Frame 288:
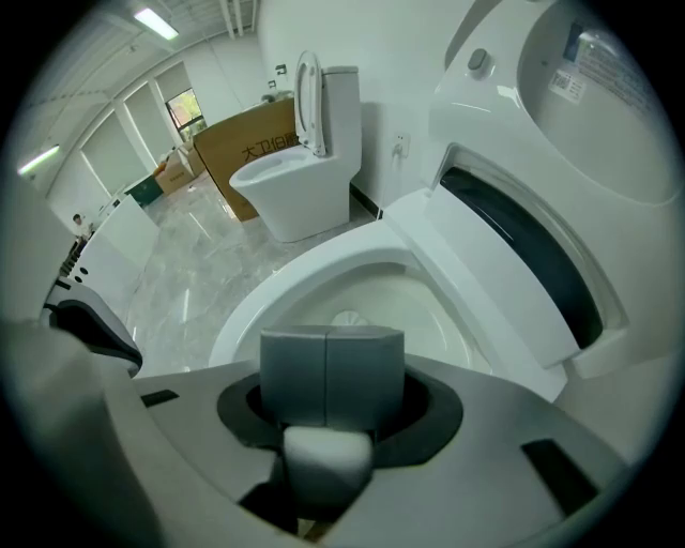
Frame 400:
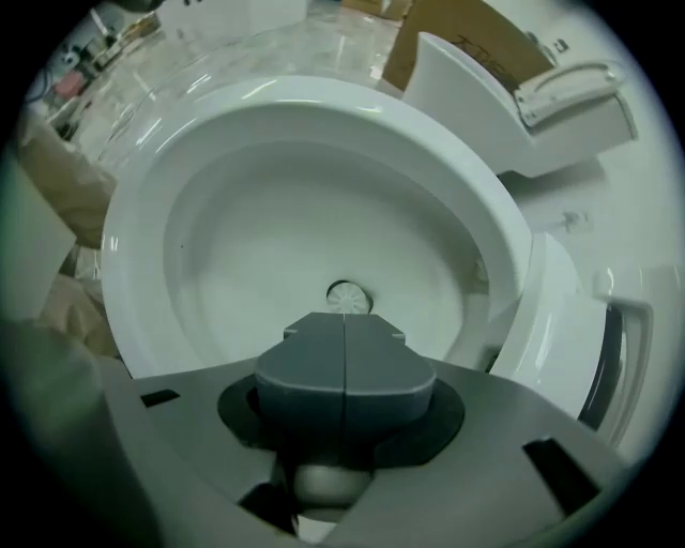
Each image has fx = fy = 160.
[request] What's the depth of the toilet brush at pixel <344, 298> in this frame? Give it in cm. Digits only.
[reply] 32.1
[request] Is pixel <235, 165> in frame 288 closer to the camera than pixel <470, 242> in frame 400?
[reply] no
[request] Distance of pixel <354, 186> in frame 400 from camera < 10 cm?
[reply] no
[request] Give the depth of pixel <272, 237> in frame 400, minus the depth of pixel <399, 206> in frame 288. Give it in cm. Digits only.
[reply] -7.8
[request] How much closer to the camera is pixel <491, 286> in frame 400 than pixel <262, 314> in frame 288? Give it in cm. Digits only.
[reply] 6.9
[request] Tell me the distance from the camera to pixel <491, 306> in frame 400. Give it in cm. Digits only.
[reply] 16.4
